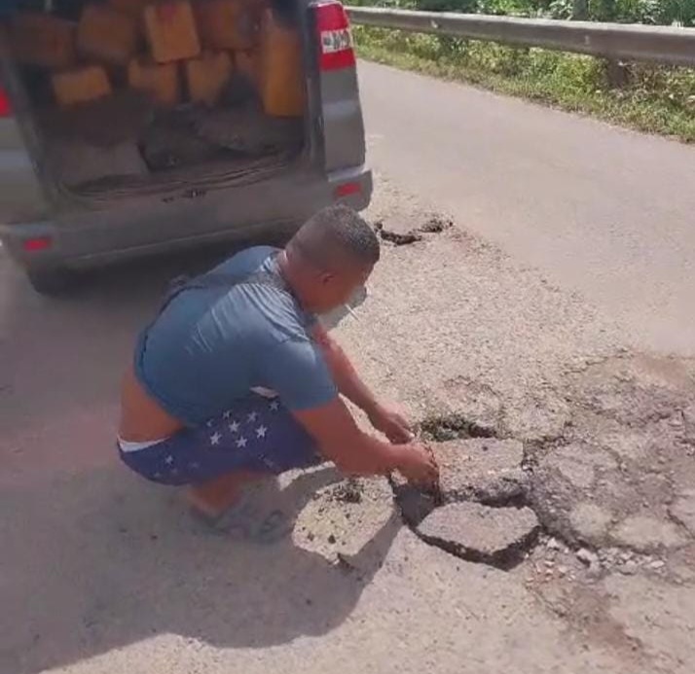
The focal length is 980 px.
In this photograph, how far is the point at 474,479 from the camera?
3.08m

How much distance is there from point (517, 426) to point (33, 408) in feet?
6.28

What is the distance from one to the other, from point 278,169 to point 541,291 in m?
1.31

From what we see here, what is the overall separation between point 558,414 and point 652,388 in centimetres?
38

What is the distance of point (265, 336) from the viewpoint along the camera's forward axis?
8.57ft

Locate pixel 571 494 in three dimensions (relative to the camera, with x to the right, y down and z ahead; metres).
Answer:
(0.68, 0.48, 2.99)

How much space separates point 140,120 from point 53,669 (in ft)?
10.3

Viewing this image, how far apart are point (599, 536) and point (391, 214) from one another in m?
3.06

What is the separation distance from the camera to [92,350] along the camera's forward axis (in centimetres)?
434

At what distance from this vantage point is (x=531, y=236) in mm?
5133

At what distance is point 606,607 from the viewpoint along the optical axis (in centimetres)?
260

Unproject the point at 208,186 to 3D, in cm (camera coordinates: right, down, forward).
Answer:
(-62, -67, 436)

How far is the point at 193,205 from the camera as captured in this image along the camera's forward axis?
14.2 feet

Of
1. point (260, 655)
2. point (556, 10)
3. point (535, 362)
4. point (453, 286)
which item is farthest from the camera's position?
point (556, 10)

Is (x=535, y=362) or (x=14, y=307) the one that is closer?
(x=535, y=362)

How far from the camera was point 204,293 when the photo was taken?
9.09 ft

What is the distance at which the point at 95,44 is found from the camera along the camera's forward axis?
16.0 feet

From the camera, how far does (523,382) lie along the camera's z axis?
365cm

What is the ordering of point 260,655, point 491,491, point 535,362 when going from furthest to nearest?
point 535,362 > point 491,491 > point 260,655

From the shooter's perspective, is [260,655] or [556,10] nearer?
[260,655]

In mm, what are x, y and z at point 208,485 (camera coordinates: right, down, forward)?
(-427, 459, 3029)

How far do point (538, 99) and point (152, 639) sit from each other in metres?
6.74

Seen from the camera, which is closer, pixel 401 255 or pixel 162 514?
pixel 162 514
